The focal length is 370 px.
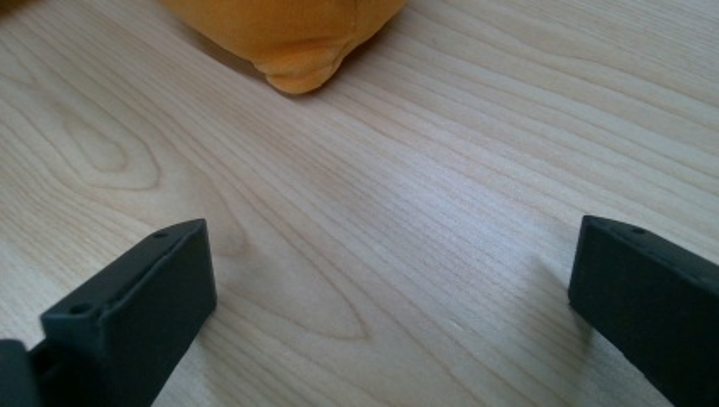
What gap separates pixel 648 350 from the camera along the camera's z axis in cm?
6.5

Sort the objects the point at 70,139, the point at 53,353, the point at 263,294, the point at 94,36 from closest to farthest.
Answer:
the point at 53,353
the point at 263,294
the point at 70,139
the point at 94,36

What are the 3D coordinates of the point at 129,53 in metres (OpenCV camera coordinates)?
(-0.086, -0.056, 0.138)

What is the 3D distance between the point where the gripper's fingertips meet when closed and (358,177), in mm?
17

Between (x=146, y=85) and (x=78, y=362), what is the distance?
108 millimetres

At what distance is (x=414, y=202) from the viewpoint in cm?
10.9

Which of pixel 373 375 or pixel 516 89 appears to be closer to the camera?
pixel 373 375

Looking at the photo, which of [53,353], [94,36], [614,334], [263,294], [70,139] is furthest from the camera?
[94,36]

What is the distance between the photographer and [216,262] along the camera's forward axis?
101 mm

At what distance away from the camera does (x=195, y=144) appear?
0.389ft

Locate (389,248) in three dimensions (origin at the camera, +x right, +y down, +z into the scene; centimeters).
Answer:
(0.8, 1.3, 10.2)

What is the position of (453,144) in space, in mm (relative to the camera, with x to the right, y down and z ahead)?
(30, -19, 118)

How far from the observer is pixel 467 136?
120 millimetres

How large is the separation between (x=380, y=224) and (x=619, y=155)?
8.0 centimetres

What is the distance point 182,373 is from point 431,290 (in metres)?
0.065

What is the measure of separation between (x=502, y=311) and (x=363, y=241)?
4.0 centimetres

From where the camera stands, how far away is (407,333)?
9.2 cm

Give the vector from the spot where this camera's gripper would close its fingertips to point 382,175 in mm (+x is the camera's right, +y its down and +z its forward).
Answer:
(-2, -15, 1)

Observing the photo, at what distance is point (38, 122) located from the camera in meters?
0.122

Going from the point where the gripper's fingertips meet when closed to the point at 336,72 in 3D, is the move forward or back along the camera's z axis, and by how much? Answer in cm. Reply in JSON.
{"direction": "forward", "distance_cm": 2.0}

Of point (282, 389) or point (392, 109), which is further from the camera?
point (392, 109)

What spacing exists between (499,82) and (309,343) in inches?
4.21

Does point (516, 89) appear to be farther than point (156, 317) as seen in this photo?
Yes

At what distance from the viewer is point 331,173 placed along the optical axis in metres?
0.113

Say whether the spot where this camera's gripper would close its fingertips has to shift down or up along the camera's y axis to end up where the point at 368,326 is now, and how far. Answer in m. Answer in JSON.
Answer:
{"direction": "down", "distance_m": 0.025}

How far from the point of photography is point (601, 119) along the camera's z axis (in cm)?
12.3

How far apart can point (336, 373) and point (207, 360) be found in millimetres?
32
